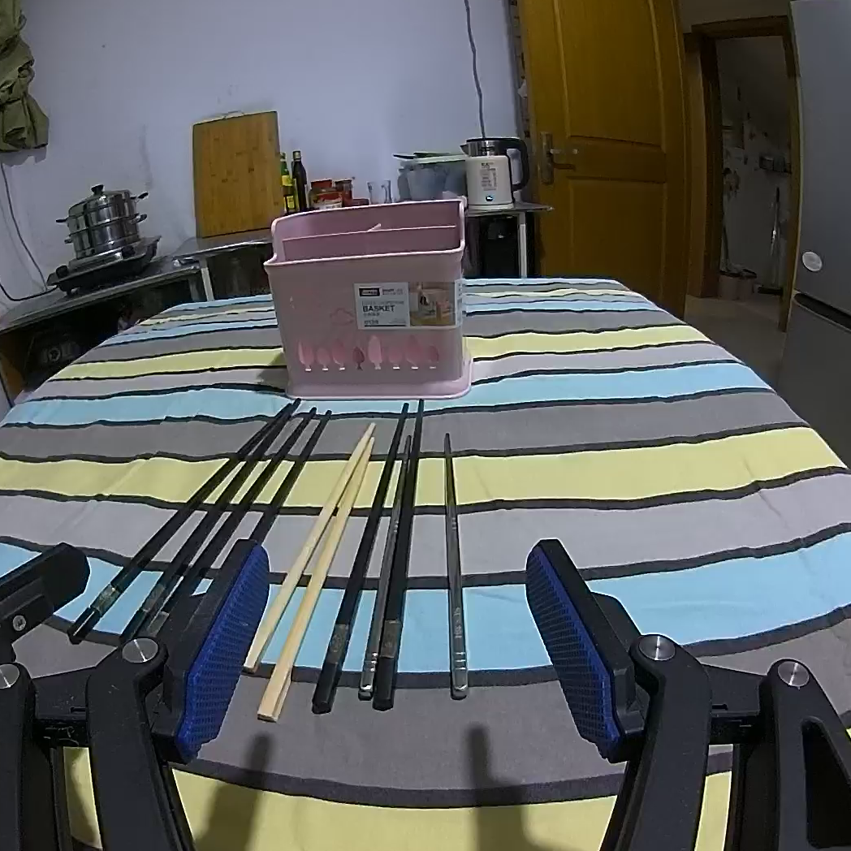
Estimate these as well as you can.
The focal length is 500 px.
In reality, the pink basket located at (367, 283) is 13.8cm wide.
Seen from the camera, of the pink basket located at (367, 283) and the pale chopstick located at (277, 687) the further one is the pink basket.
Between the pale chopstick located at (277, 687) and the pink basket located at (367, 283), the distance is 26.2cm.
